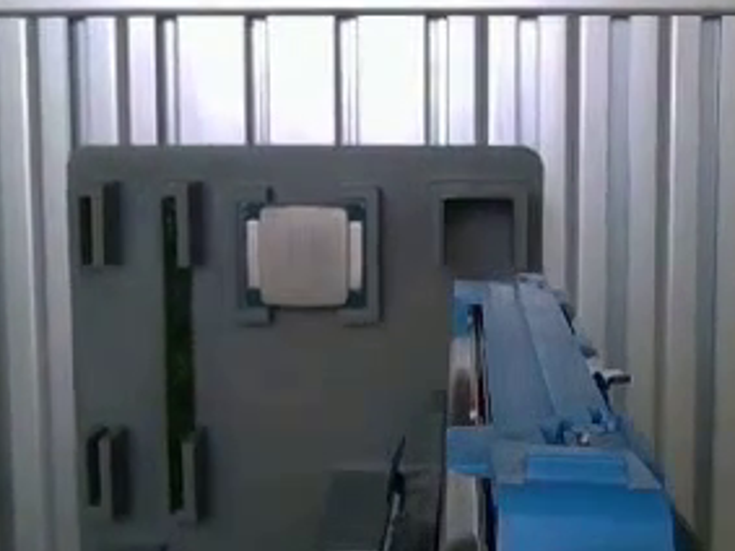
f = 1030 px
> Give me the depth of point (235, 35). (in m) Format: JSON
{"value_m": 0.444}
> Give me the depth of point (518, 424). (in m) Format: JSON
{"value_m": 0.154}
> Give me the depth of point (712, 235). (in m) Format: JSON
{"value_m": 0.445}
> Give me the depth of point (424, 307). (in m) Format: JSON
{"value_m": 0.446}
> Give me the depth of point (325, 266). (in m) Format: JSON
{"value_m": 0.435}
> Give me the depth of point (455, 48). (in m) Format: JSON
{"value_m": 0.439}
